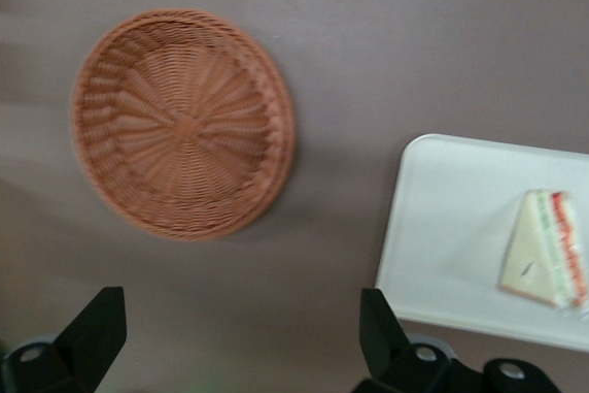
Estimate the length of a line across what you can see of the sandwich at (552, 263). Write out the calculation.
Real span ≈ 14.4 cm
Endpoints: (543, 302), (568, 198)
Span in the image = √((568 - 543)² + (302 - 198)²) = 107 px
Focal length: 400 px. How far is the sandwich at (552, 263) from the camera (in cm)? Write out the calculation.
Depth = focal length · real span / span in the image = 400 · 14.4 / 107 = 53.8 cm
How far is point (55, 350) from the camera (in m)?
0.110
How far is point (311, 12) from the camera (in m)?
0.500
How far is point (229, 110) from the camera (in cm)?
52.6
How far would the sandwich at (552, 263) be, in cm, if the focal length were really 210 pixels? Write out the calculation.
Depth = focal length · real span / span in the image = 210 · 14.4 / 107 = 28.3 cm
